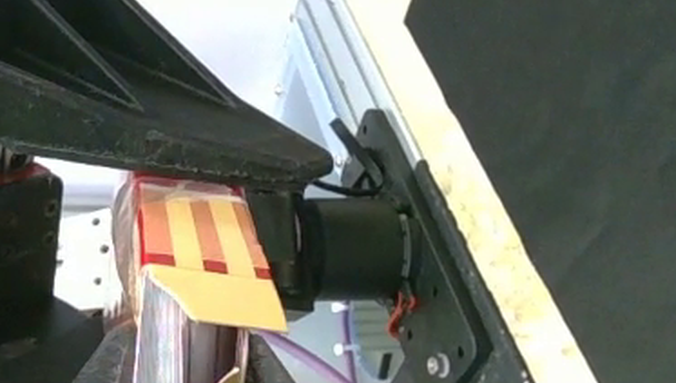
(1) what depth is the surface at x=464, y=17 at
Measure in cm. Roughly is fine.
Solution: 46 centimeters or so.
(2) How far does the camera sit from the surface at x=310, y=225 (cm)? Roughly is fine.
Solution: Approximately 46 centimeters.
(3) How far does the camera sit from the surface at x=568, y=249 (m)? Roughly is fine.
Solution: It's 0.37 meters away.
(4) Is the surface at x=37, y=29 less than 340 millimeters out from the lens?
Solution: yes
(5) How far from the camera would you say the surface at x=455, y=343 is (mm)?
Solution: 438 millimeters.
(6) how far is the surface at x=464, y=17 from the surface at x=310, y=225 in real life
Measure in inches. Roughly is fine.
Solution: They're about 6 inches apart.
